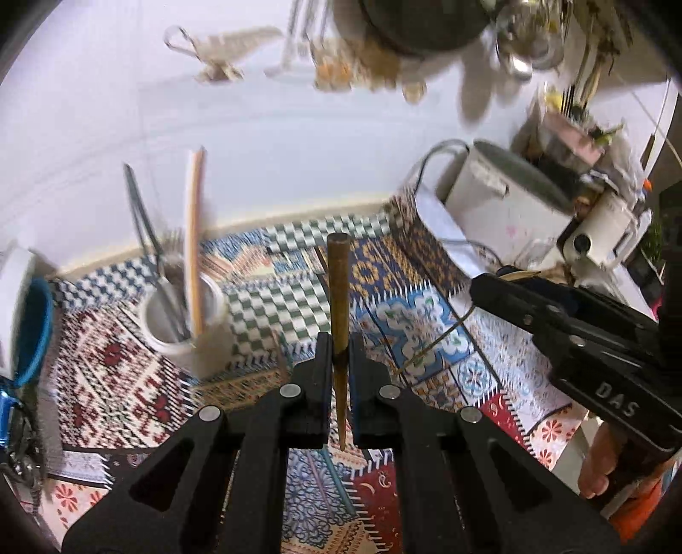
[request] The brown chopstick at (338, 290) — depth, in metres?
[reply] Around 0.102 metres
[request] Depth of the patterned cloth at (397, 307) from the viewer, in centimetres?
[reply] Around 36.6 centimetres
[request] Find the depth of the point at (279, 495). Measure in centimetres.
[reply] Around 4.7 centimetres
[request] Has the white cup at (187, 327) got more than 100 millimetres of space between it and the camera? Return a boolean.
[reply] True
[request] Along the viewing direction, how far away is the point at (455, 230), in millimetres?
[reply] Around 427 millimetres
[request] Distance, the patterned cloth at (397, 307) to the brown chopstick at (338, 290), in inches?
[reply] Around 11.0 inches
